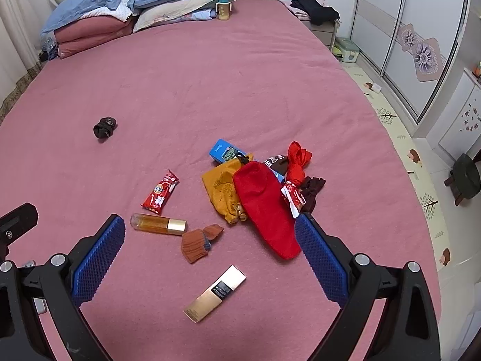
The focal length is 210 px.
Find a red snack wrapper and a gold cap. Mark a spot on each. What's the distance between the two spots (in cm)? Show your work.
Red snack wrapper: pixel (160, 192), depth ≈ 44.3 cm
Gold cap: pixel (176, 226), depth ≈ 38.8 cm
Difference across the image ≈ 6.9 cm
Depth difference = 44.3 - 38.8 = 5.5 cm
Total distance = sqrt(difference across the image^2 + depth difference^2) = sqrt(6.9^2 + 5.5^2) = 8.8 cm
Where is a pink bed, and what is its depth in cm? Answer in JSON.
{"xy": [193, 78], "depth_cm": 71.0}
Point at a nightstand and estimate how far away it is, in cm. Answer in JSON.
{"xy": [322, 32], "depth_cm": 131.5}
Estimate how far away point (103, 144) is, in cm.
57.1
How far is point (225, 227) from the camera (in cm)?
40.1
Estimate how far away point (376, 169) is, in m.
0.427
